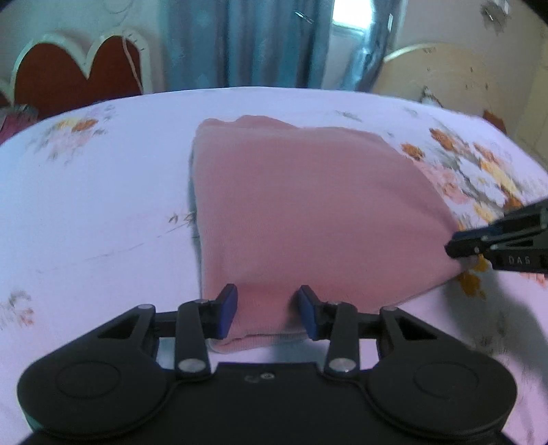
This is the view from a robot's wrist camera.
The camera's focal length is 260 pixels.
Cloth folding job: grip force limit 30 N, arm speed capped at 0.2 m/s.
Operator: between the round beige board at (442, 79) and the pink garment at (301, 205) which is further from camera
Tell me briefly.
Robot: The round beige board, I'd say.
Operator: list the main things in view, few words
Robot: pink cloth, floral sheet, blue curtains, black grippers
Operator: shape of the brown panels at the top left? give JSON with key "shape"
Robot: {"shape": "heart"}
Operator: Given the floral bedsheet at (103, 205) and pixel (374, 265), return the one farther from the camera. Tell me briefly.
Robot: The floral bedsheet at (103, 205), I'd say.
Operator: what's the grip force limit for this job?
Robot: The grip force limit is 30 N.
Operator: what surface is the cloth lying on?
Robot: It's lying on a white sheet with a floral print.
